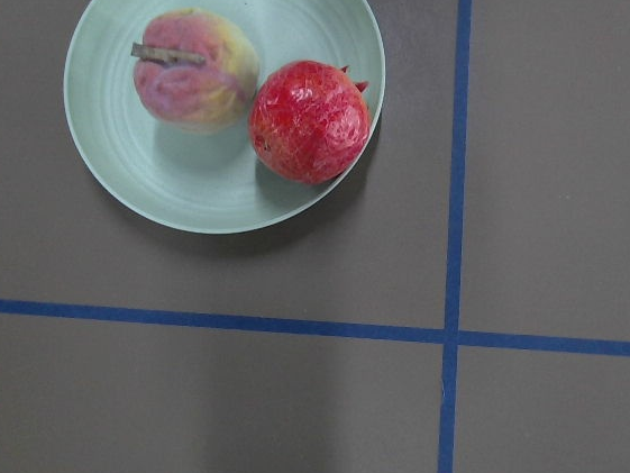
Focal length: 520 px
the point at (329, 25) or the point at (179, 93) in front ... point at (179, 93)
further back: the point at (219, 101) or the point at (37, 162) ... point at (37, 162)
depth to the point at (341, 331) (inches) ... 15
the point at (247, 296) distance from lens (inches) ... 15
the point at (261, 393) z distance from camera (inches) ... 15
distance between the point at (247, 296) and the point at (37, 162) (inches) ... 8
